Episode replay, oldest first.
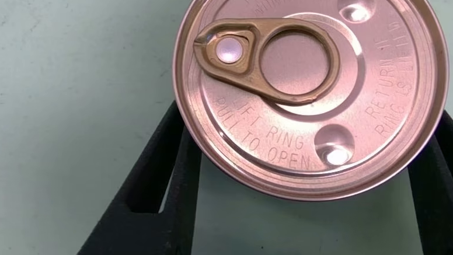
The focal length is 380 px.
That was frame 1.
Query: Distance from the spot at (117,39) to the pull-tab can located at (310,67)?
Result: Approximately 7.5cm.
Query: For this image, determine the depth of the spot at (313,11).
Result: Approximately 9.8cm.
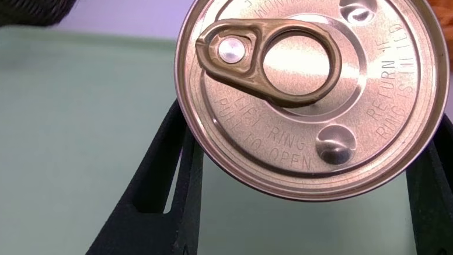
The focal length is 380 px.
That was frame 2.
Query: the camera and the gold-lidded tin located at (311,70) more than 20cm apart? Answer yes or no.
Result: No.
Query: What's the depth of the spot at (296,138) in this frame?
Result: Approximately 9.4cm.
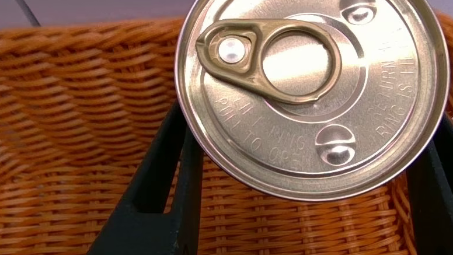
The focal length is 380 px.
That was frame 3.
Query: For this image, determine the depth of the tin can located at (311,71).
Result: Approximately 9.7cm.
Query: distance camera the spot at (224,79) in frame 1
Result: Approximately 9.6cm.
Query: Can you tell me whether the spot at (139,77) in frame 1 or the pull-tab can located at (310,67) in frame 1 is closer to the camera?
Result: The pull-tab can located at (310,67) in frame 1.
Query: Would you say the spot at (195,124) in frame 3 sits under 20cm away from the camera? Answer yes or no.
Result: Yes.
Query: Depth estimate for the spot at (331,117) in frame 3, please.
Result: Approximately 9.5cm.
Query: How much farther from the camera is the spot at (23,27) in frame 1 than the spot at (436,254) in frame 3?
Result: 5.9cm.
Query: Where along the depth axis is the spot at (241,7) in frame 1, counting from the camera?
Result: Approximately 10.1cm.
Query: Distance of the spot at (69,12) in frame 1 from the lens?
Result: Approximately 14.2cm.
